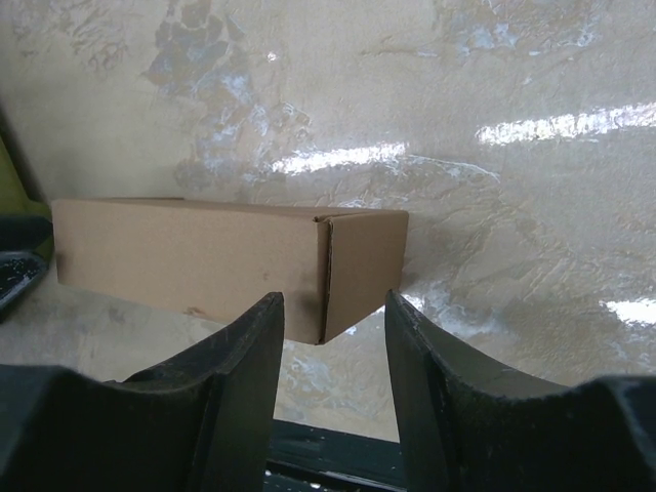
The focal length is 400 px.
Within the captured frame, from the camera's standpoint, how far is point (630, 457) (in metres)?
0.03

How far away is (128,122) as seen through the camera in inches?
12.98

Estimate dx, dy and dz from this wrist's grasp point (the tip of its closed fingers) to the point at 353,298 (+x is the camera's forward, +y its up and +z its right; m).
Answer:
(0.027, -0.002, 0.009)

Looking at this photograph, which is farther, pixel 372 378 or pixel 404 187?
pixel 372 378

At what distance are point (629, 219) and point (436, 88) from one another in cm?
11.3

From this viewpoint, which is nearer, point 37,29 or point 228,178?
point 228,178

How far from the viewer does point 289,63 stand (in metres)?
0.25

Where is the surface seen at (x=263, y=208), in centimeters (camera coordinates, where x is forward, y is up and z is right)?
(19.3, 2.1, -3.4)

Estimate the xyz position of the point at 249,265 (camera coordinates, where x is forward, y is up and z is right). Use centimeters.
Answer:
(16.6, -0.6, -3.6)

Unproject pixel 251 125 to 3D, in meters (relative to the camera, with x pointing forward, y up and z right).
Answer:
(0.273, 0.086, -0.057)

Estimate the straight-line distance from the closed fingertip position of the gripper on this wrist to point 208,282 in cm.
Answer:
6.2

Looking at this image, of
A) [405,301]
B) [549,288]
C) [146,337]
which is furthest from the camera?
[146,337]

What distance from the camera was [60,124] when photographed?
373 millimetres

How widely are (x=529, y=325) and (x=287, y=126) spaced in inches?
7.28

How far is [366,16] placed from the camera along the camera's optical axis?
22.7 centimetres

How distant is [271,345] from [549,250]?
15.1 cm

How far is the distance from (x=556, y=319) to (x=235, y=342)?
0.17 metres

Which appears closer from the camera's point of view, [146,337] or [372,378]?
[372,378]

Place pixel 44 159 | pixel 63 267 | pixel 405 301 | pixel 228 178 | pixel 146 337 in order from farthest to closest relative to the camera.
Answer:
pixel 44 159 → pixel 146 337 → pixel 228 178 → pixel 63 267 → pixel 405 301

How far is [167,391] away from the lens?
5.1cm

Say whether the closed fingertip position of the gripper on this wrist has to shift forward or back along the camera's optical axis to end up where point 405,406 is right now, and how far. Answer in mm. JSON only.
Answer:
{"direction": "back", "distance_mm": 45}

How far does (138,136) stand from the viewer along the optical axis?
0.33 meters

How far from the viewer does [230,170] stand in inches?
11.26

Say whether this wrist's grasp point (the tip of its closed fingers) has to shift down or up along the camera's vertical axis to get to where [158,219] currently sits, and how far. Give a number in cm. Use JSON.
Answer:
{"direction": "up", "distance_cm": 3.3}

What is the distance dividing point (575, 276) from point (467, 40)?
0.427 ft

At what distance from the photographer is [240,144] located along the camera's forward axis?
279 millimetres

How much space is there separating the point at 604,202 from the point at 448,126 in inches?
3.28
